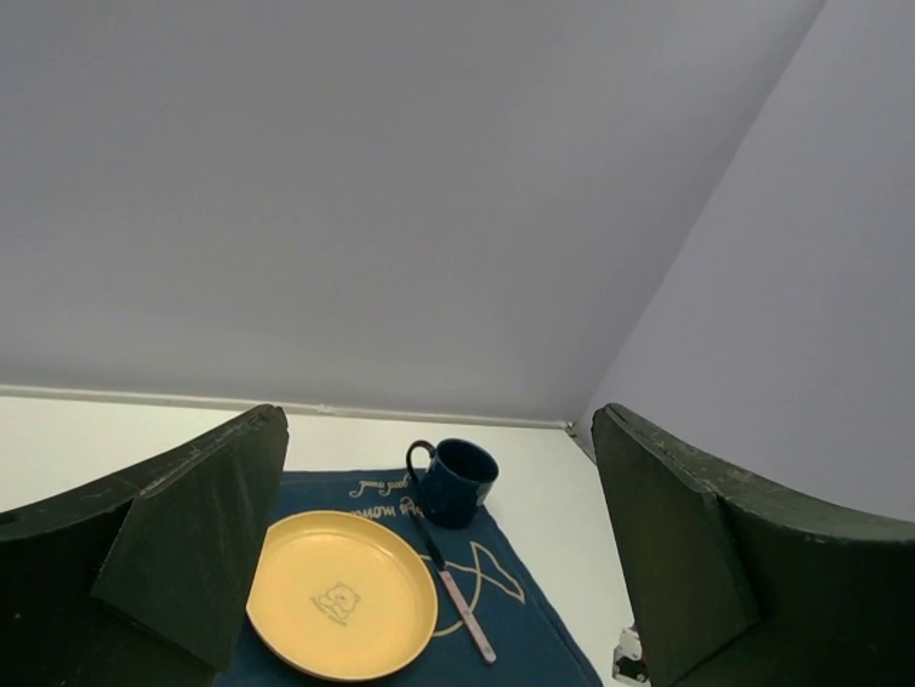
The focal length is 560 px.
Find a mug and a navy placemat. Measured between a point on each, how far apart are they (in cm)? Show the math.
Mug: pixel (462, 473), depth ≈ 76.7 cm
Navy placemat: pixel (535, 647), depth ≈ 61.2 cm
Difference in the image plane ≈ 17.9 cm
Depth difference = 76.7 - 61.2 = 15.5 cm
Straight-line distance = √(difference in the image plane² + depth difference²) = √(17.9² + 15.5²) = 23.7 cm
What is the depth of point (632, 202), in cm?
90.5
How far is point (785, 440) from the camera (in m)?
0.831
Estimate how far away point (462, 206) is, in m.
0.779
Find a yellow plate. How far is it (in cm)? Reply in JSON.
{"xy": [340, 601], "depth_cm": 56.1}
